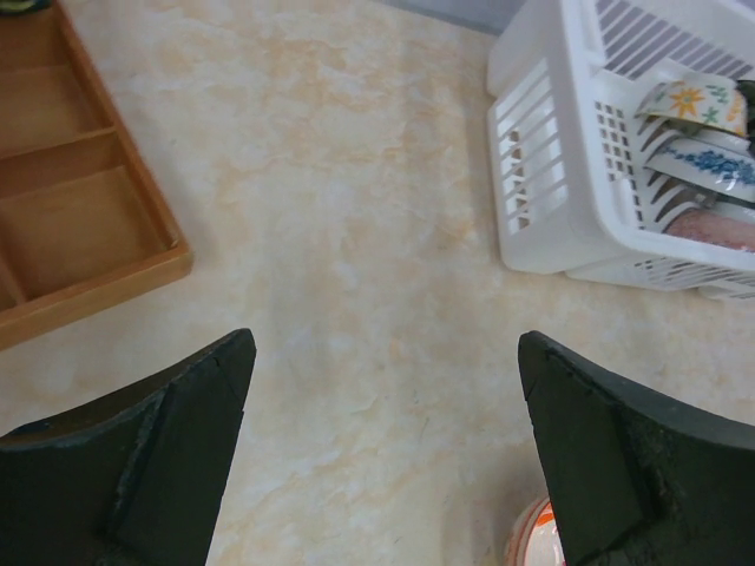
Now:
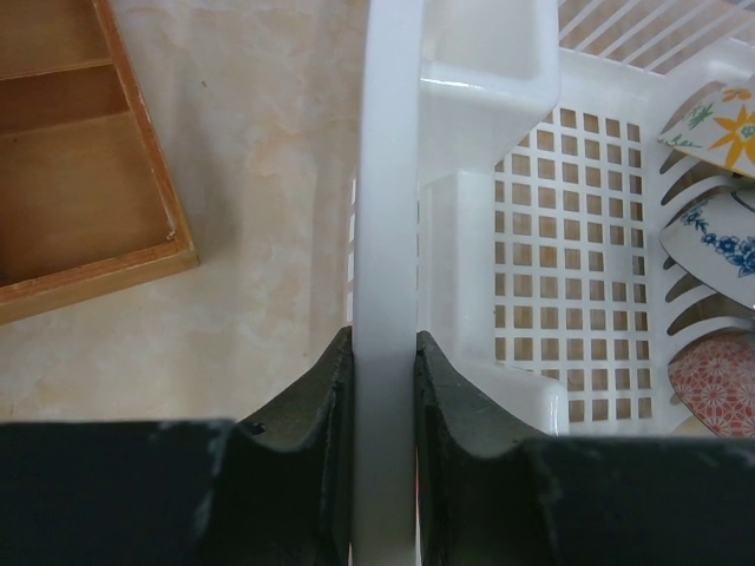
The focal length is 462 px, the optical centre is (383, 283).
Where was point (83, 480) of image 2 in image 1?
on the gripper
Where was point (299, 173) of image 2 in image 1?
[253, 199]
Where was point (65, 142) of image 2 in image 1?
[74, 193]
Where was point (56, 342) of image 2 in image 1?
[84, 344]
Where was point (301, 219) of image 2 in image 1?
[261, 233]
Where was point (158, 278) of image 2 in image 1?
[158, 287]
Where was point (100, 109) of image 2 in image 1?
[100, 166]
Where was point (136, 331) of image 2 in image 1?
[146, 329]
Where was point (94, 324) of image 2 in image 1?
[113, 327]
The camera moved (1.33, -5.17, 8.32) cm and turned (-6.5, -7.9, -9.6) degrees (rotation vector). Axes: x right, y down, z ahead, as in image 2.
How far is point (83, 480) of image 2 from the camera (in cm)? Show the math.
Match in image 1: it moves with the camera, so can't triangulate
Estimated depth ≈ 3.2 cm
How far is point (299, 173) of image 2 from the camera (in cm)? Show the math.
Match in image 1: (253, 199)
Lens distortion: small
Corrected for the turn = (253, 199) rotated by (6.5, 7.9, 9.6) degrees = (337, 131)
Parallax in y = 131 − 173 = -42 px
Pixels from centre = 131 − 283 = -152 px
Depth = (focal length × move down − pixels from centre × move ahead) / parallax = (462 × (-5.17) − (-152) × 8.32) / (-42) = (-2388.54 − (-1264.64)) / (-42) = -1123.9 / (-42) = 26.8 cm
